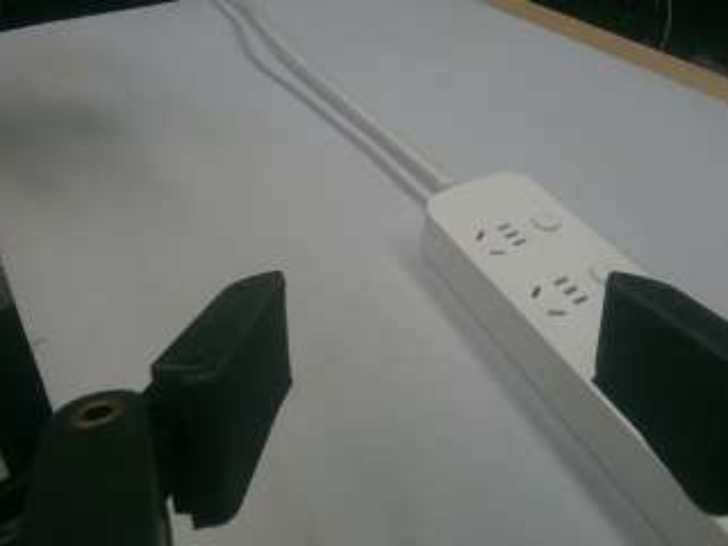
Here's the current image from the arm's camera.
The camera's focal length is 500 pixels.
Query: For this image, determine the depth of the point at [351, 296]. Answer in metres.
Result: about 0.26 metres
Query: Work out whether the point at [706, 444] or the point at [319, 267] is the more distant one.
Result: the point at [319, 267]
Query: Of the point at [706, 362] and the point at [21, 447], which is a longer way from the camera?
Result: the point at [21, 447]
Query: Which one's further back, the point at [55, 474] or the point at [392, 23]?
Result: the point at [392, 23]
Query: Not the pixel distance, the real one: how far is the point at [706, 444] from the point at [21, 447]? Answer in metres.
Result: about 0.34 metres
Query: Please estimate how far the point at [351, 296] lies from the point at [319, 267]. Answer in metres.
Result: about 0.03 metres
